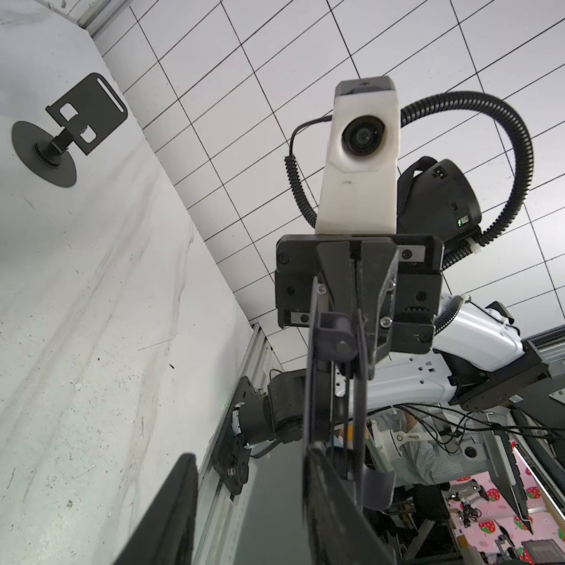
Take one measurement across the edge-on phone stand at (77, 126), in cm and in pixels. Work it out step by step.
Actual size ~ 14.0 cm
Edge pixels: (28, 167), (117, 94)
Size in pixels = sqrt((117 - 28)**2 + (167 - 94)**2) = 115 px
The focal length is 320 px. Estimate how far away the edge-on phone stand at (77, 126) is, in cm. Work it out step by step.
Distance = focal length * actual size / size in pixels = 320 * 14.0 / 115 = 39.0 cm
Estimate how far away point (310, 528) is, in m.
0.079
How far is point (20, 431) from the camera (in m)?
0.261
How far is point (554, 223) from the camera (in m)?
0.595
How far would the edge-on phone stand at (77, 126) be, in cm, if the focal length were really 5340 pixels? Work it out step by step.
Distance = focal length * actual size / size in pixels = 5340 * 14.0 / 115 = 650.1 cm
